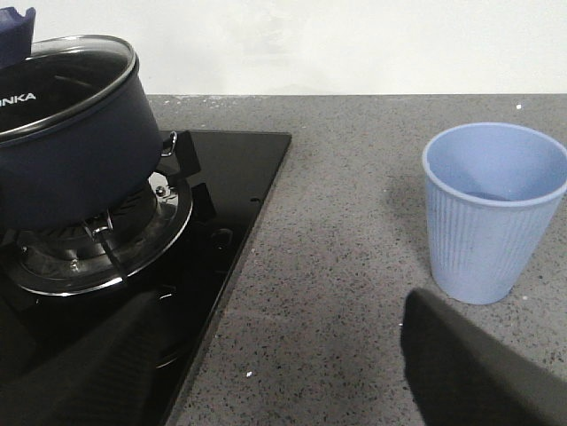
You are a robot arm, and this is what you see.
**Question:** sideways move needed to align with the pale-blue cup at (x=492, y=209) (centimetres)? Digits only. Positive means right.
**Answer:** 10.9

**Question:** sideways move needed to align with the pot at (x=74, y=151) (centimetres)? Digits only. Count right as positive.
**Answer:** -14.2

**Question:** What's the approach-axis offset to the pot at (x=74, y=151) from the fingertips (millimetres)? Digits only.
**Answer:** 193

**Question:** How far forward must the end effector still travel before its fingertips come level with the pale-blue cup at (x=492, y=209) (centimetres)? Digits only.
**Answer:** 11.4

